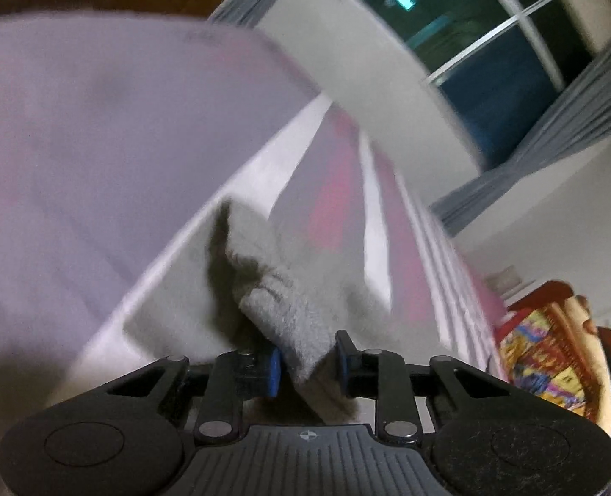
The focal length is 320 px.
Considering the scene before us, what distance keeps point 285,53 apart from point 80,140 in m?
1.10

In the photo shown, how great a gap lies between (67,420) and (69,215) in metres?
0.12

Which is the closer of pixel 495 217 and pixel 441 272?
pixel 441 272

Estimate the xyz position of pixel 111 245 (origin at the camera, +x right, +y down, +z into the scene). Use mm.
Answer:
(-103, -3, 145)

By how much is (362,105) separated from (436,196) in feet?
2.67

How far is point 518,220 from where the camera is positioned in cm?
200.7

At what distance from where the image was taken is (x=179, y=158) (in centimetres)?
23.0

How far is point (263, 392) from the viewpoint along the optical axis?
0.318 ft

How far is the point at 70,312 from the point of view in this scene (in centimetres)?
11.1

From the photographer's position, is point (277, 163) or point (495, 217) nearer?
point (277, 163)

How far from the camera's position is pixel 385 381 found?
0.08 metres

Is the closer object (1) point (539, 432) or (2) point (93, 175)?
(1) point (539, 432)

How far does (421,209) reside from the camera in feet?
3.59

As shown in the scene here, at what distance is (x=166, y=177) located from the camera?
0.675 feet

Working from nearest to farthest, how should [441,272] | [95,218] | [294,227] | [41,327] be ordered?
[41,327], [95,218], [294,227], [441,272]

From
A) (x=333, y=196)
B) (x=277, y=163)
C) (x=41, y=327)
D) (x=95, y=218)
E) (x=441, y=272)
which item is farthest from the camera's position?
(x=441, y=272)

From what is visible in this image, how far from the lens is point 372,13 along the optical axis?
151.0 centimetres

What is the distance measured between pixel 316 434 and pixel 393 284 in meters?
0.38

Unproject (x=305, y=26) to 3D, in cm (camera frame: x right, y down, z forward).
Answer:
(-0.3, -132.3, 154.5)

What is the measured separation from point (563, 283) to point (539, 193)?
1.00 metres

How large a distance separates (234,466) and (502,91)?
237.4 cm

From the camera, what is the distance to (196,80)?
33.7 centimetres

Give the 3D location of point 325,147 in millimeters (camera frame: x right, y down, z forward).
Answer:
(39, -194, 586)
